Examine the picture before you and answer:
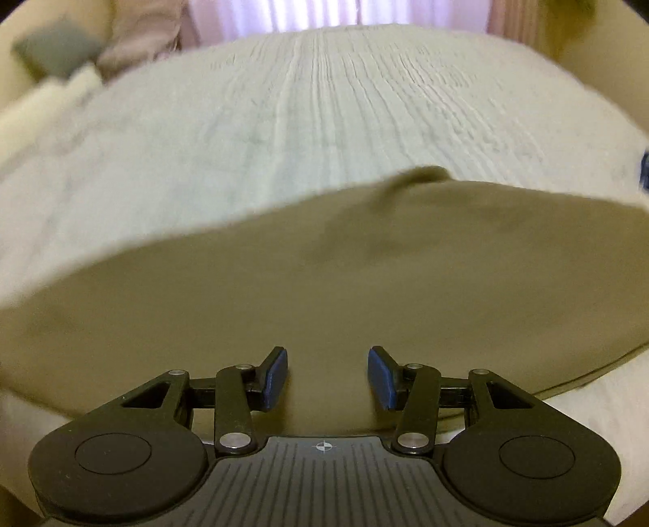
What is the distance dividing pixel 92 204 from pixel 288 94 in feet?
1.141

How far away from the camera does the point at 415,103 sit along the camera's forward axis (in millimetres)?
386

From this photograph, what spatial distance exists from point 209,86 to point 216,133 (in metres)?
0.257

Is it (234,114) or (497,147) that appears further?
(234,114)

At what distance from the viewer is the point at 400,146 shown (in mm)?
318

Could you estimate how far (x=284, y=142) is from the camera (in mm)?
340

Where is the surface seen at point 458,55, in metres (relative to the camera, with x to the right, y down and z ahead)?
(0.378, -0.578, 0.568)

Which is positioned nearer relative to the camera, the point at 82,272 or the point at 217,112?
the point at 82,272

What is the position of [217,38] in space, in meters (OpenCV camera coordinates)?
(-0.555, -1.330, 1.240)

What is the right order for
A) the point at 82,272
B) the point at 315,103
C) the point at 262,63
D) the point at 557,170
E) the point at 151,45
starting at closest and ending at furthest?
the point at 82,272, the point at 557,170, the point at 315,103, the point at 262,63, the point at 151,45

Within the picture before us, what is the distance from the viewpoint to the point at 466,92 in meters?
0.417

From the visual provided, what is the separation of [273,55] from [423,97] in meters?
0.446

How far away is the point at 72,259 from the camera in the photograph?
0.263 m

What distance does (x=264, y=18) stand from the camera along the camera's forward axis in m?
1.170

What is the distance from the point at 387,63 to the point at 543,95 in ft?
1.228

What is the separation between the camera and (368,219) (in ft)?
0.635

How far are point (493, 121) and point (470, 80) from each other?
19.2cm

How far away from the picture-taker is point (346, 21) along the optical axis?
46.69 inches

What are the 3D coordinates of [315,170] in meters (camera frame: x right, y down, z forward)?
(0.000, -0.108, 0.300)

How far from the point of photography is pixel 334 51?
1.923ft

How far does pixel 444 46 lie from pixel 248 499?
0.973m

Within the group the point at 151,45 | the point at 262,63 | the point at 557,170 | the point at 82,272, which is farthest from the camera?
the point at 151,45

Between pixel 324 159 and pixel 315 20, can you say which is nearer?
pixel 324 159
